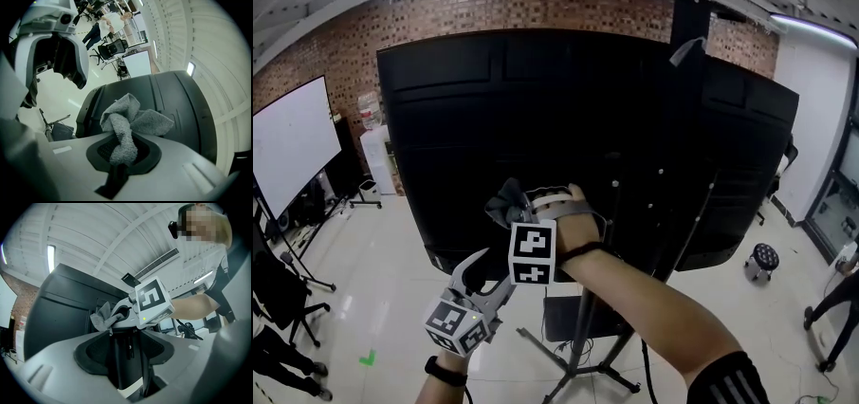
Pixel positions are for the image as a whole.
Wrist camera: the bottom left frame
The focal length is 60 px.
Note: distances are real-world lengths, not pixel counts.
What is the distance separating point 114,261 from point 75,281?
1437 mm

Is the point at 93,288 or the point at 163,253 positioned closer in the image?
the point at 93,288

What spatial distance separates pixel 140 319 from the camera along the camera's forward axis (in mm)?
111

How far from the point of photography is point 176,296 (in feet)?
9.526

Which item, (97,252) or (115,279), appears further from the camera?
(115,279)

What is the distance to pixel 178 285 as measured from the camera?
2440 millimetres

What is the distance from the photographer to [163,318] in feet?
0.378

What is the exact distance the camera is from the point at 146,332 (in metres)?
0.077

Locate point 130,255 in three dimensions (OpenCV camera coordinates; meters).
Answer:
(0.129, -1.150, 1.243)

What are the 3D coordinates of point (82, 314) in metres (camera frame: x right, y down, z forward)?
(-0.187, 0.054, 0.220)

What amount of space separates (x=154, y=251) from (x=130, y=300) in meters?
1.753

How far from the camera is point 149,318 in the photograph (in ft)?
0.321

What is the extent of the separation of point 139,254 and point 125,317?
64.94 inches

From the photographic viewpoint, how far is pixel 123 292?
0.549 m

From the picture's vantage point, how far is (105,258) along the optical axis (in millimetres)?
1148

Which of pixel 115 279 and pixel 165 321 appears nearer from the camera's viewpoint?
pixel 115 279

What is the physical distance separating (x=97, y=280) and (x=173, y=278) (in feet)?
9.416
